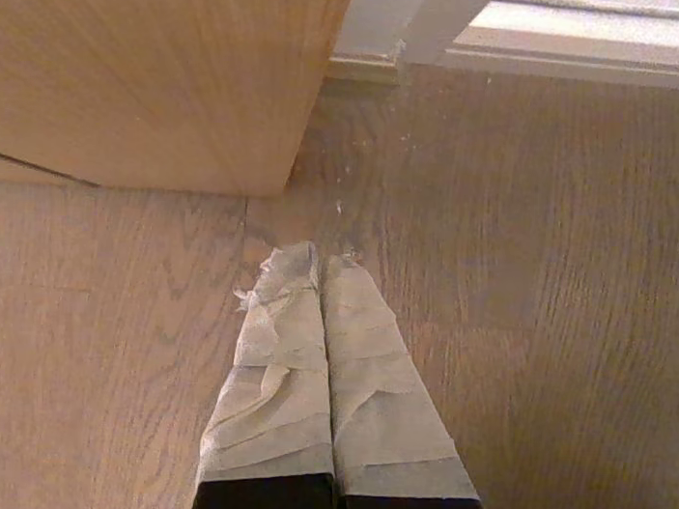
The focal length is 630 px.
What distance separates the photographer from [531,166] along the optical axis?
1.865ft

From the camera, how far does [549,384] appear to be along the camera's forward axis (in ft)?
1.886

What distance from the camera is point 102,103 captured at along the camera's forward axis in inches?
7.00

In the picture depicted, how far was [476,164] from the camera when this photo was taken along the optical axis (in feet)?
1.846

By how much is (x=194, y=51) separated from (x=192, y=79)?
0.024 meters

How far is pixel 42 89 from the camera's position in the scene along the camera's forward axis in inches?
6.31

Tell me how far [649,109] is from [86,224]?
49.2cm

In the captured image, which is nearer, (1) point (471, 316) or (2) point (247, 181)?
(2) point (247, 181)

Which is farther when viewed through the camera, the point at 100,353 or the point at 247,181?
the point at 100,353

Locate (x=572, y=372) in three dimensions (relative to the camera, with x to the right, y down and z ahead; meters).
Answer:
(0.202, 0.105, 0.577)

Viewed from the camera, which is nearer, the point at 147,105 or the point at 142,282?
the point at 147,105

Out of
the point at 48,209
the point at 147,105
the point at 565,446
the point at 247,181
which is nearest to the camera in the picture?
the point at 147,105

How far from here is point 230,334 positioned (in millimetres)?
542

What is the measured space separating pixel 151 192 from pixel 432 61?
26.1 centimetres

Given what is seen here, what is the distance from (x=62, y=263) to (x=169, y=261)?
9.4 centimetres

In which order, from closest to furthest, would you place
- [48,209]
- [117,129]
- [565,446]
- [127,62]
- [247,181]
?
[127,62] → [117,129] → [247,181] → [48,209] → [565,446]

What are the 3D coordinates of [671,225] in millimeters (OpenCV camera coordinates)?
(283, -23, 585)

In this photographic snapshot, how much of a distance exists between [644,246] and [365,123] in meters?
0.265

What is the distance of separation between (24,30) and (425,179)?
0.464m

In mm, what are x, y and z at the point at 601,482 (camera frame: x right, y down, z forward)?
(232, 205, 583)

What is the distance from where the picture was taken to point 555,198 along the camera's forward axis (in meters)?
0.572

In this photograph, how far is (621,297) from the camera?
1.906ft

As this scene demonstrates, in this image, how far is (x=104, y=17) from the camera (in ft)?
0.349
